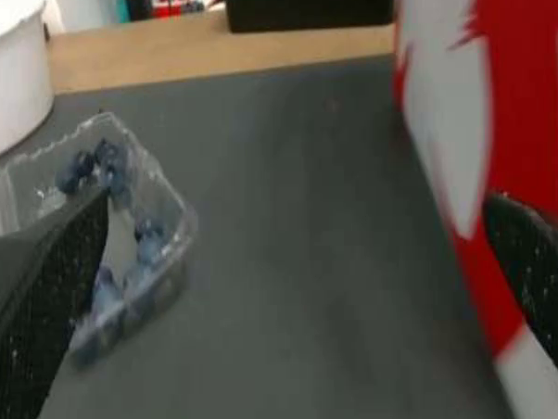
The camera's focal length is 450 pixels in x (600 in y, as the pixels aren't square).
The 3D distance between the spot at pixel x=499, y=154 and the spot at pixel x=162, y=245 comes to 19 centimeters.
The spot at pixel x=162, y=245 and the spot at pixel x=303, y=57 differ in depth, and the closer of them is the spot at pixel x=162, y=245.
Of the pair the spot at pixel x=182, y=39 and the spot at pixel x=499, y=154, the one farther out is the spot at pixel x=182, y=39.
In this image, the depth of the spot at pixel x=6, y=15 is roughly 52 centimeters.
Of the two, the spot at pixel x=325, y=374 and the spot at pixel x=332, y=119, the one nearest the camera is the spot at pixel x=325, y=374.
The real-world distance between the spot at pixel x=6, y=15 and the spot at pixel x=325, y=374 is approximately 52 centimeters.
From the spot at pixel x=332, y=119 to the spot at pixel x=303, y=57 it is 13 centimeters.
